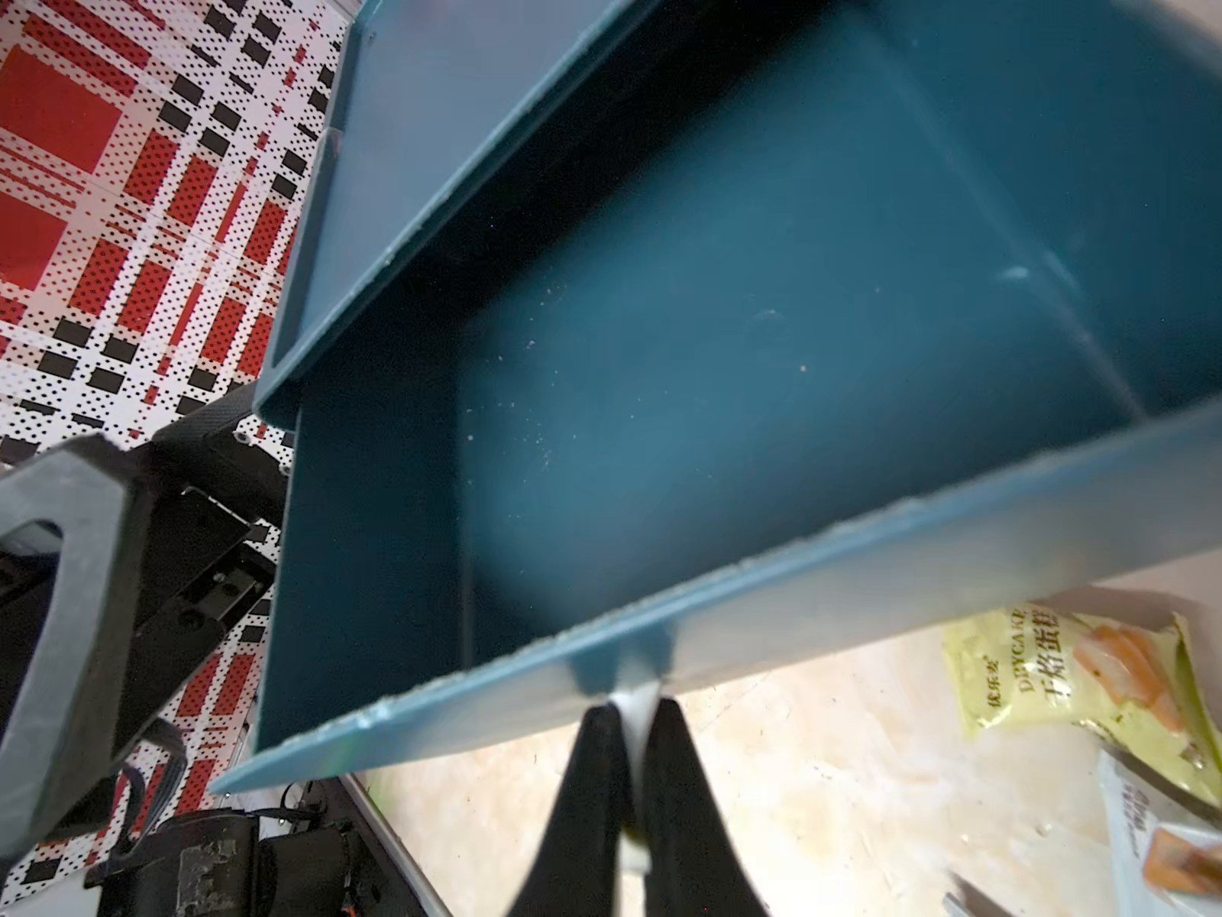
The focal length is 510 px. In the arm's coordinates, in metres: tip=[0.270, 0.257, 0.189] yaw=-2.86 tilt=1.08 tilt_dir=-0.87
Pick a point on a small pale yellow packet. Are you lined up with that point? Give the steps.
Small pale yellow packet: at (1042, 666)
Going straight down, the gripper lands at: (881, 739)
Offset right in the image ≈ 0.064 m
Offset up in the image ≈ 0.022 m
Image right, in the arm's axes = (cos(yaw), sin(yaw)) = (cos(-2.86), sin(-2.86)) = (-0.961, -0.278)
Image up, in the arm's axes = (-sin(yaw), cos(yaw)) = (0.278, -0.961)
Move = offset right × image right + offset up × image up = 0.064 × (-0.961, -0.278) + 0.022 × (0.278, -0.961) = (-0.055, -0.039) m
Target = tip + move = (0.270, 0.257) + (-0.055, -0.039) = (0.215, 0.218) m
Distance to move = √((-0.055)² + (-0.039)²) = 0.067 m
Lined up (within 0.02 m)? 0.067 ≥ 0.02, so no
